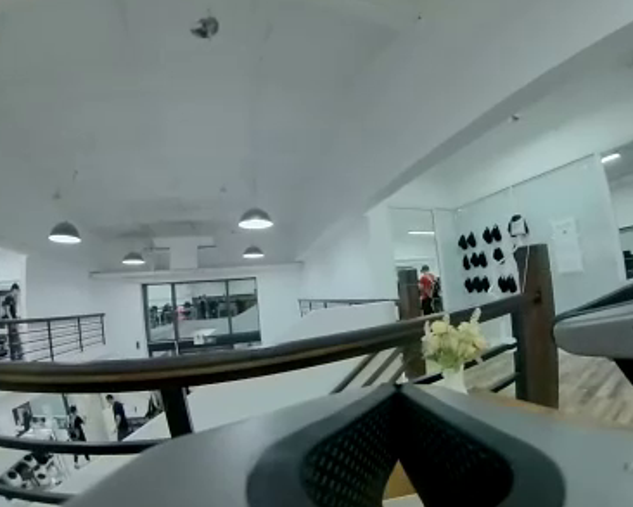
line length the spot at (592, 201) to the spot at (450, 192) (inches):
89.8
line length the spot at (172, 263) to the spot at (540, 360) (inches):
240.2
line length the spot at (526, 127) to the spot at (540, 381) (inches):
124.1
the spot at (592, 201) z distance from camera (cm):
185.3
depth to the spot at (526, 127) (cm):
247.1
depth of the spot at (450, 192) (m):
3.955
